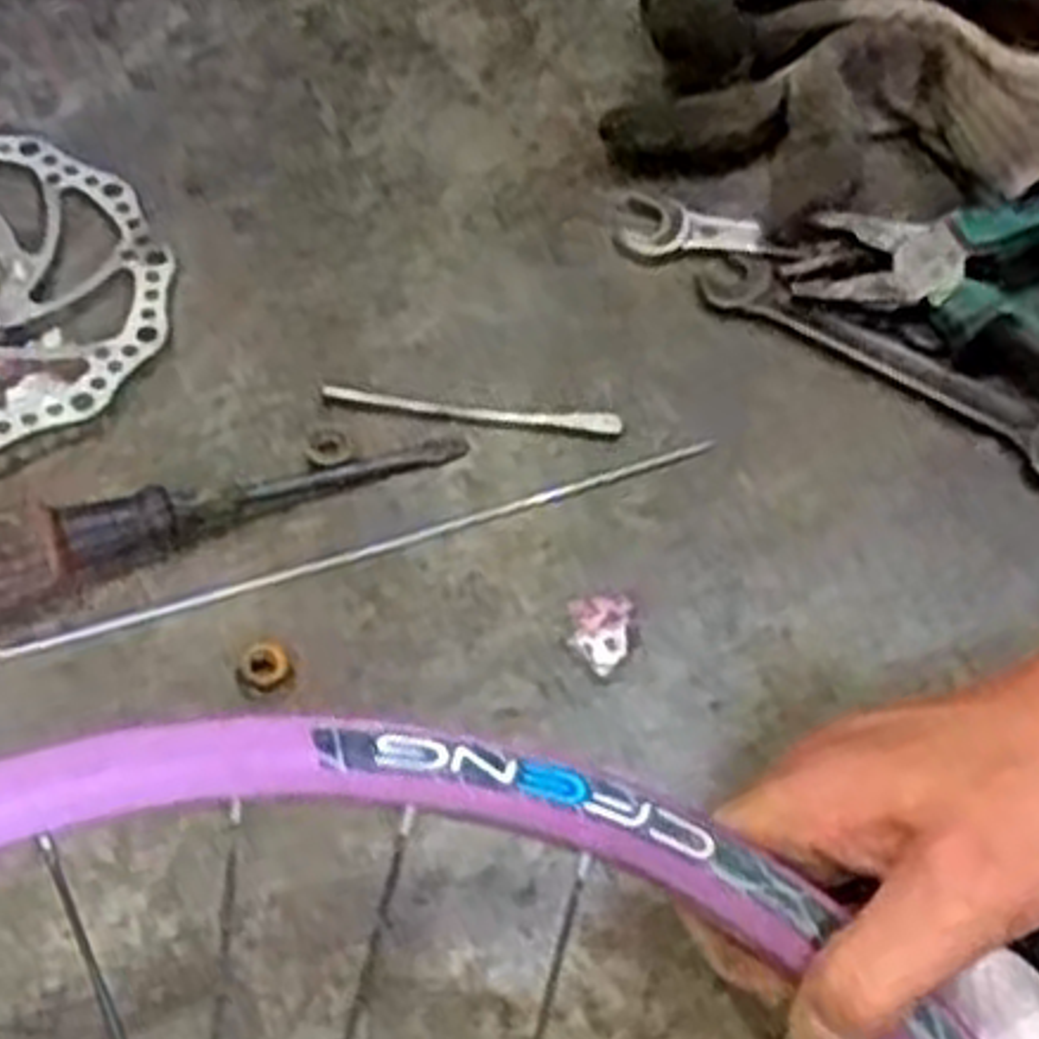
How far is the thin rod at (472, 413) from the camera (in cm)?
57.5
